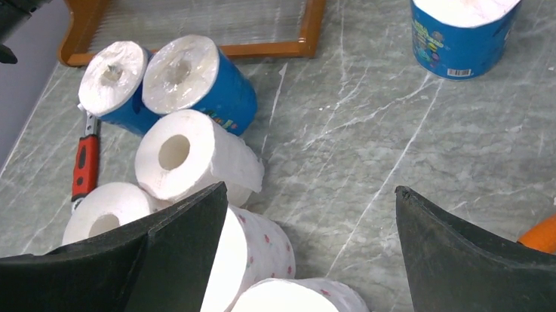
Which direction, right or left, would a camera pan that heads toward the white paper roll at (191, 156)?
left
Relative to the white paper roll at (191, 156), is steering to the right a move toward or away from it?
away from
